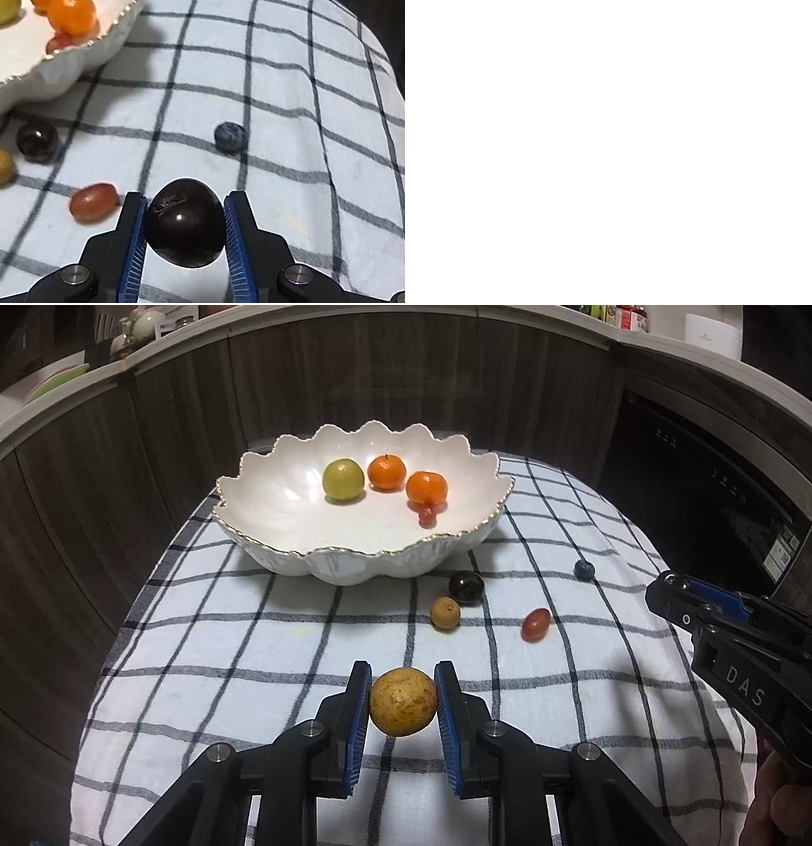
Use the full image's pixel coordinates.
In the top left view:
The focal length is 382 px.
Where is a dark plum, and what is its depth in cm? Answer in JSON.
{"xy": [184, 221], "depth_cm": 10.5}
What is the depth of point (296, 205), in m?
0.21
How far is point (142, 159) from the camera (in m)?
0.24
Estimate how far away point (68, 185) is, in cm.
22.7
